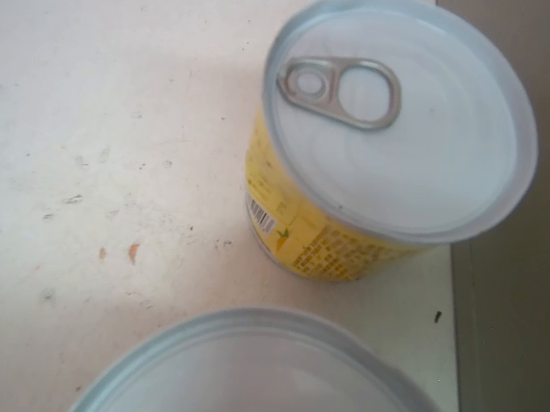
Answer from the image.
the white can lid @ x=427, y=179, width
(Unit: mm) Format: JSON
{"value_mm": 74}
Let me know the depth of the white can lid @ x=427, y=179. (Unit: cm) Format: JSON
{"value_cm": 7.3}
